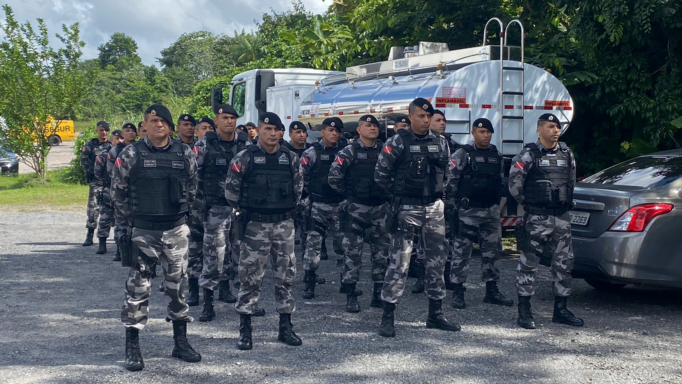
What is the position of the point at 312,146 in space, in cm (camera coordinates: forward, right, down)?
(816, -34, -55)

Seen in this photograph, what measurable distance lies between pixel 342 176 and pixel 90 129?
19.3 m

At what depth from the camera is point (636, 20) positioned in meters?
10.5

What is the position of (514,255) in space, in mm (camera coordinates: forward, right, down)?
(9883, 2554, 939)

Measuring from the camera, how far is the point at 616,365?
4.96m

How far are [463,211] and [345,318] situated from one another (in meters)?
1.75

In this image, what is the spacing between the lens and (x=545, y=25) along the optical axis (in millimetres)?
15219

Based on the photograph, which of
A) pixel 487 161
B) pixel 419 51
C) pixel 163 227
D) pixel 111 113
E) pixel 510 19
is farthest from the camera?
pixel 111 113

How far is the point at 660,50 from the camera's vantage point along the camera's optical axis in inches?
487

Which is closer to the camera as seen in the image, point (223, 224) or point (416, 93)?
point (223, 224)

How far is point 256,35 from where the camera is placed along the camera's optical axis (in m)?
43.8

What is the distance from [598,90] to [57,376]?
35.2ft

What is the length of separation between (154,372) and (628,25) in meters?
9.08

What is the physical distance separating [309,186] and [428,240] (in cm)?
234

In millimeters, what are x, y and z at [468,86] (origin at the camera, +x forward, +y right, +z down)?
(9125, 1737, -1436)

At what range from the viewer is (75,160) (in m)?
23.3

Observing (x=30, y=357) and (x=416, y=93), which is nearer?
(x=30, y=357)

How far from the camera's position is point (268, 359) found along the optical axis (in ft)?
16.9

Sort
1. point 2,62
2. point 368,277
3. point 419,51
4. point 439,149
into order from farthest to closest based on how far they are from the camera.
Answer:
1. point 2,62
2. point 419,51
3. point 368,277
4. point 439,149

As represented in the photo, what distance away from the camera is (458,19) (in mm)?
15945

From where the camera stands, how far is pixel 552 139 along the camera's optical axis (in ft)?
20.3

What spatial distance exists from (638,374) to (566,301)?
167cm

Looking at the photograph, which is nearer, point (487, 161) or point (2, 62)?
point (487, 161)
